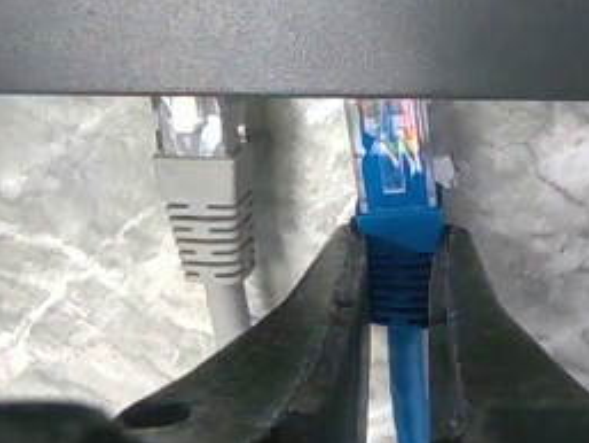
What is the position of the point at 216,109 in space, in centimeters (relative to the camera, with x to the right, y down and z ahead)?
(-1.1, -1.7, 13.7)

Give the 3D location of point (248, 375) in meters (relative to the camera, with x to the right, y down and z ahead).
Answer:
(-0.004, 0.014, 0.087)

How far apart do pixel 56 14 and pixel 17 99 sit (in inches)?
1.60

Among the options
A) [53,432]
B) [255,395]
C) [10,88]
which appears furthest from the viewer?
[10,88]

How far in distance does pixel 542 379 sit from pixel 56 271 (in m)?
0.113

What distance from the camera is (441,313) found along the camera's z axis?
0.104 meters

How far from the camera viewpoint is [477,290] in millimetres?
109

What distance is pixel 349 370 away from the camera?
0.088 meters

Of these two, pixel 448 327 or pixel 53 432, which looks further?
pixel 448 327

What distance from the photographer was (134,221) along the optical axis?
0.166 meters

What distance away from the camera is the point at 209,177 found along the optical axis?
0.143 meters

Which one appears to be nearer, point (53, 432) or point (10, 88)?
point (53, 432)

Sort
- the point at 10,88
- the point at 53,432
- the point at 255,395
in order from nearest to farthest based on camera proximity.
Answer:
the point at 53,432, the point at 255,395, the point at 10,88

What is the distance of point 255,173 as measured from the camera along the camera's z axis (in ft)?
0.510

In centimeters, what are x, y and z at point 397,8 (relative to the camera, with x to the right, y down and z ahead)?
(1.3, -2.7, 11.3)

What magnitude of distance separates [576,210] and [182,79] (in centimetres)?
6.6

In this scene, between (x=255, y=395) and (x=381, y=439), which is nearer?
(x=381, y=439)

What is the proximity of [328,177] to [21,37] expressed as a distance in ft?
0.171

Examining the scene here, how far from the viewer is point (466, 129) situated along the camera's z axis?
142 mm

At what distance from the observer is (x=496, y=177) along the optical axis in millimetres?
144

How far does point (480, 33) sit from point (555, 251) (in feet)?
0.163

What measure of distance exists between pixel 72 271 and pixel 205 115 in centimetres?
5.0

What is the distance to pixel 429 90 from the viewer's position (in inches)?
4.59
